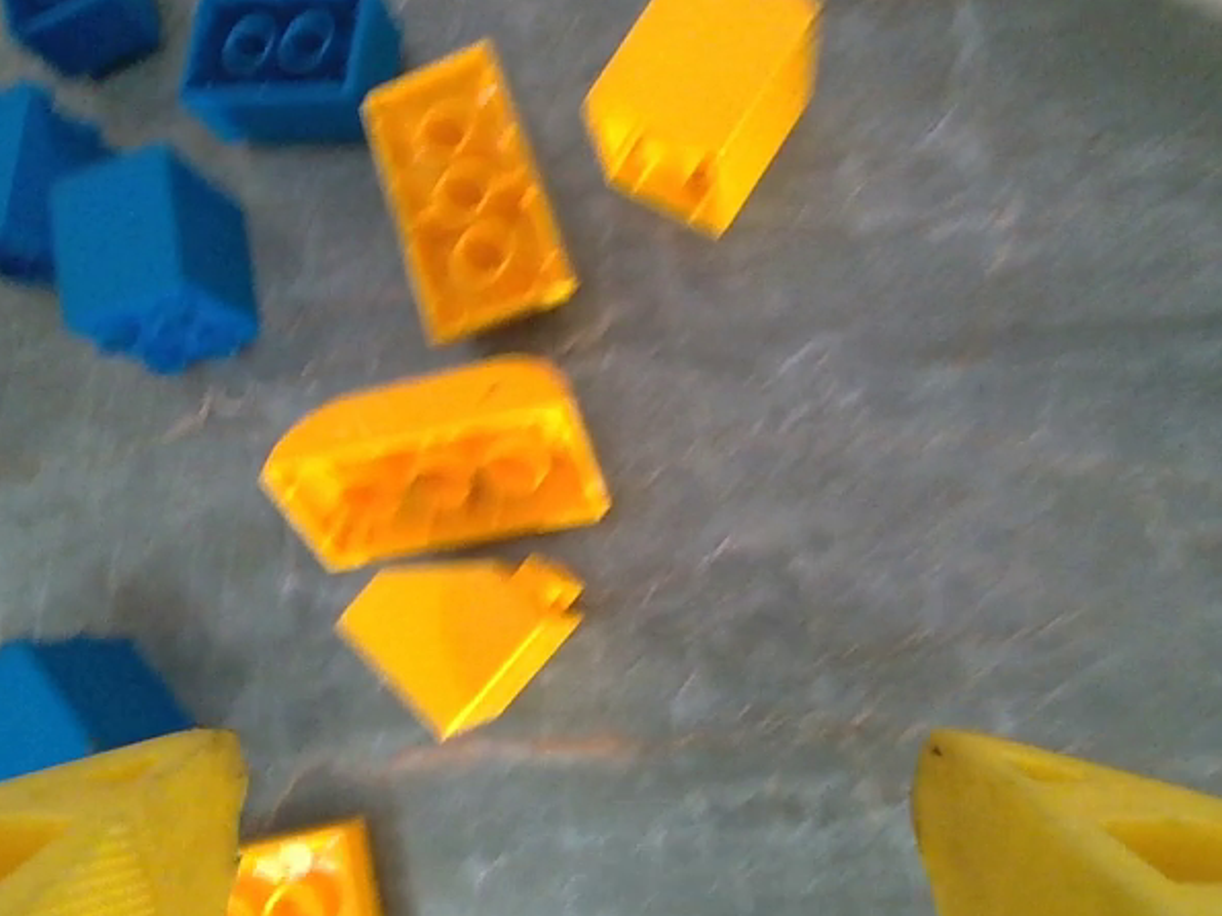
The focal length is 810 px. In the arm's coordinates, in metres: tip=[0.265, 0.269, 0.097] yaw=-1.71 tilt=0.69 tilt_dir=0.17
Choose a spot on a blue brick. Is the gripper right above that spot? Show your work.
Blue brick: at (284, 64)
Going straight down, the gripper lands at: (671, 707)
Offset right in the picture ≈ -0.088 m
Offset up in the picture ≈ 0.151 m
Picture right, in the arm's axes = (cos(yaw), sin(yaw)) = (cos(-1.71), sin(-1.71)) = (-0.139, -0.990)
Picture up, in the arm's axes = (-sin(yaw), cos(yaw)) = (0.990, -0.139)
Move = offset right * picture right + offset up * picture up = -0.088 * (-0.139, -0.990) + 0.151 * (0.990, -0.139) = (0.162, 0.066) m
Target = tip + move = (0.265, 0.269) + (0.162, 0.066) = (0.427, 0.335) m
Distance to move = sqrt(0.162^2 + 0.066^2) = 0.175 m
Lined up (within 0.02 m)? 0.175 >= 0.02, so no
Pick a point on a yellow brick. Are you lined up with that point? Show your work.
Yellow brick: at (703, 93)
Going straight down, the gripper lands at: (671, 707)
Offset right in the picture ≈ 0.013 m
Offset up in the picture ≈ 0.120 m
Picture right, in the arm's axes = (cos(yaw), sin(yaw)) = (cos(-1.71), sin(-1.71)) = (-0.139, -0.990)
Picture up, in the arm's axes = (-sin(yaw), cos(yaw)) = (0.990, -0.139)
Move = offset right * picture right + offset up * picture up = 0.013 * (-0.139, -0.990) + 0.120 * (0.990, -0.139) = (0.117, -0.030) m
Target = tip + move = (0.265, 0.269) + (0.117, -0.030) = (0.382, 0.239) m
Distance to move = sqrt(0.117^2 + (-0.030)^2) = 0.121 m
Lined up (within 0.02 m)? 0.121 >= 0.02, so no
